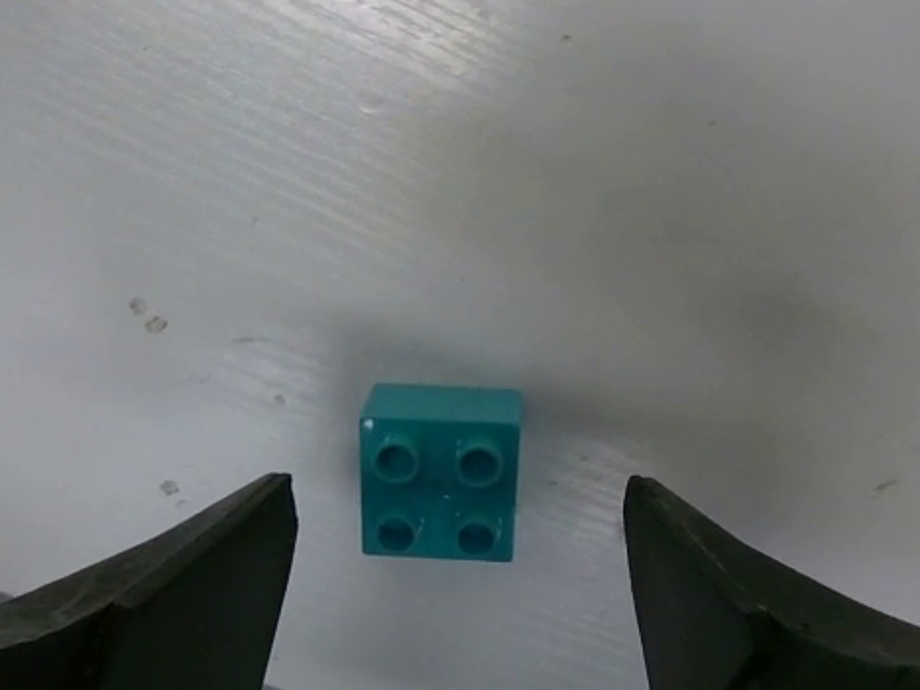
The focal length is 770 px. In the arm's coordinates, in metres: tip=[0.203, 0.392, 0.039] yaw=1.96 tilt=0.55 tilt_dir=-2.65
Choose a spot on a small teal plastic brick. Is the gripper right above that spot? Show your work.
Small teal plastic brick: pixel (441, 470)
Where the gripper would land: (458, 490)
Offset right in the picture ~ -0.003 m
Offset up in the picture ~ 0.004 m
Picture right, in the arm's axes = (cos(yaw), sin(yaw)) = (cos(1.96), sin(1.96)) = (-0.379, 0.925)
Picture up, in the arm's axes = (-sin(yaw), cos(yaw)) = (-0.925, -0.379)
Move = offset right * picture right + offset up * picture up = -0.003 * (-0.379, 0.925) + 0.004 * (-0.925, -0.379) = (-0.003, -0.004) m
Target = tip + move = (0.203, 0.392) + (-0.003, -0.004) = (0.200, 0.388) m
Distance to move = sqrt((-0.003)**2 + (-0.004)**2) = 0.005 m
Lined up (within 0.02 m)? 0.005 < 0.02, so yes
